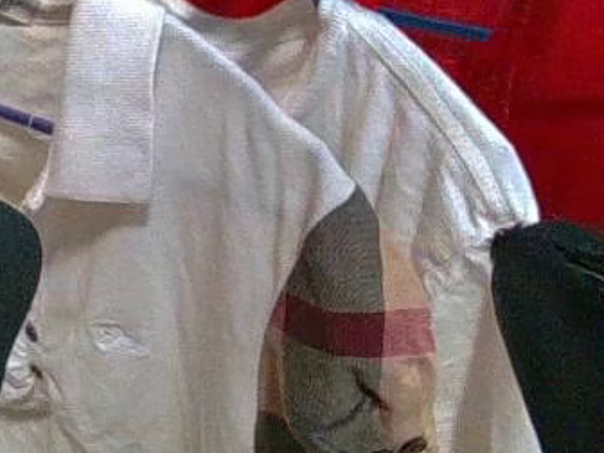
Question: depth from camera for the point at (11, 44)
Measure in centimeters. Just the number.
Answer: 30.9

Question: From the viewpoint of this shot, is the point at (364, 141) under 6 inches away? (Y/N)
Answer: N

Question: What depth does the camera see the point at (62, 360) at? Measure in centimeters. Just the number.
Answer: 39.7

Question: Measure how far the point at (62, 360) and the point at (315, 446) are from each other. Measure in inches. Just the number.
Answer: 6.1

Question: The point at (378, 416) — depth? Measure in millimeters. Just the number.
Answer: 316

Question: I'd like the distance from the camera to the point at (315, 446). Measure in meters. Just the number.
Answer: 0.332

